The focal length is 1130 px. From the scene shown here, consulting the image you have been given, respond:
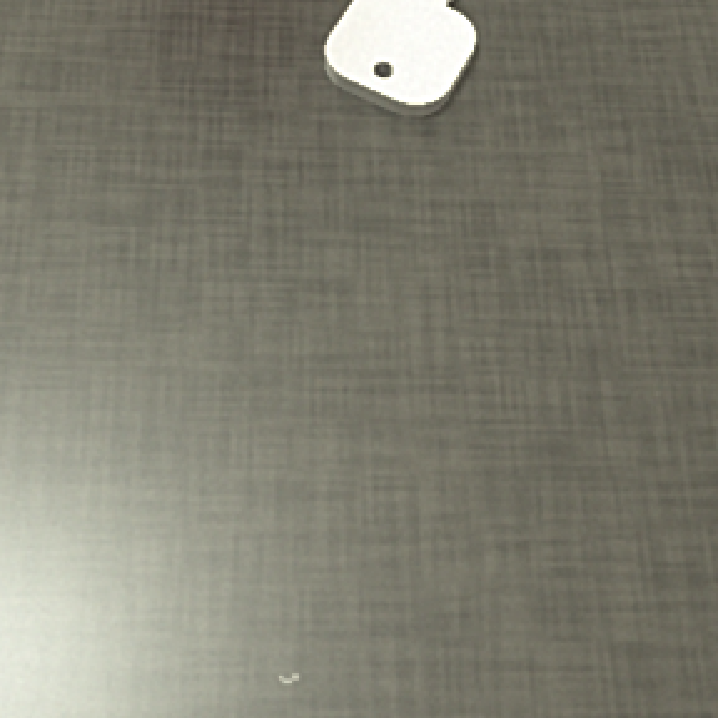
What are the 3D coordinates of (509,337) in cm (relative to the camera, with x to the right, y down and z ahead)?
(2.5, -0.3, 19.1)

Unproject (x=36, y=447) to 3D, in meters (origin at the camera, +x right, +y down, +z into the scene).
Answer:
(-0.050, 0.014, 0.176)

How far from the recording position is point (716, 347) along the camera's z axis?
0.193 meters

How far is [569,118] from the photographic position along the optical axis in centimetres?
21.4

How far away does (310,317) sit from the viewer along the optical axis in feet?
0.625

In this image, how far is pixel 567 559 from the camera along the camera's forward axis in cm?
17.3

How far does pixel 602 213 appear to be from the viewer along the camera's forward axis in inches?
8.05

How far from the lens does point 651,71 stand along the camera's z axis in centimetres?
22.1

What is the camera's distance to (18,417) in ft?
0.585

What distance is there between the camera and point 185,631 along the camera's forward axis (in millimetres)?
164
